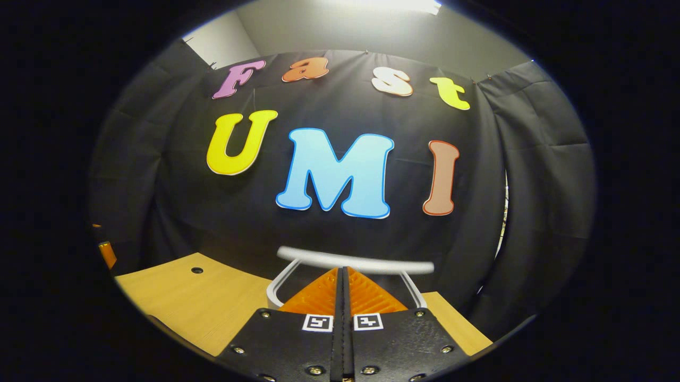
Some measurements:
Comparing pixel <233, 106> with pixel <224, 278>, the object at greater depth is pixel <233, 106>.
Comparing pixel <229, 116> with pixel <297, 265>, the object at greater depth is pixel <229, 116>.
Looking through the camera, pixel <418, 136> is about 21 inches away.
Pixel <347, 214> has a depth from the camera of 20 inches.
